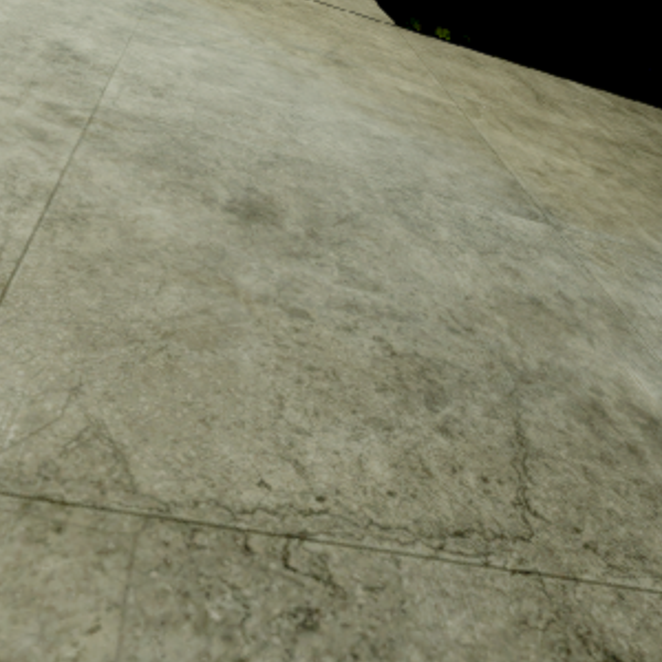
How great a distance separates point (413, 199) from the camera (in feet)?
6.13

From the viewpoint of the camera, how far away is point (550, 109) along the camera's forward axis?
11.4ft

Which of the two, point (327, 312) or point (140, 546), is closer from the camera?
point (140, 546)

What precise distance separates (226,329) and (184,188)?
50 centimetres

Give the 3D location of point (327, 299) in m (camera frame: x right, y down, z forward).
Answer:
(-0.01, -0.05, 1.29)

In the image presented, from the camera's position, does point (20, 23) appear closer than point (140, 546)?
No

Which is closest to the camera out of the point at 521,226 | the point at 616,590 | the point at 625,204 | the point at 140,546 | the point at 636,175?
the point at 140,546

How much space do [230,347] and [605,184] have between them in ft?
6.50

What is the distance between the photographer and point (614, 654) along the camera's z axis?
81 cm

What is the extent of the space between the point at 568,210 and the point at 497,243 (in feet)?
1.75

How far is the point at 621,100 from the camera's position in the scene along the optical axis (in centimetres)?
437

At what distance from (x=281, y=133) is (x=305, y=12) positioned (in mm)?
1950

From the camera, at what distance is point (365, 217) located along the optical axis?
1667 mm

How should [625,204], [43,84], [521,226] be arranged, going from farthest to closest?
1. [625,204]
2. [521,226]
3. [43,84]

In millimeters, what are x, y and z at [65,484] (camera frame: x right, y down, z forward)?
(-296, 171, 750)

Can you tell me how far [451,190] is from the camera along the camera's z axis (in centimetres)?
202

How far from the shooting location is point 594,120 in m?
3.59

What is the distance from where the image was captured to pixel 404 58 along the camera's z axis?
3.42m

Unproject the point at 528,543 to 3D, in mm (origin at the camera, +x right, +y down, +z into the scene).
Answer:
(253, 279, 922)

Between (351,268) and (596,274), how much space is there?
740 mm

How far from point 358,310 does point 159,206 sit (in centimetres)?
45

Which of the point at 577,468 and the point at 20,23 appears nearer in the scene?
the point at 577,468

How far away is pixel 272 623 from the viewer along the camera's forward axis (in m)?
0.69
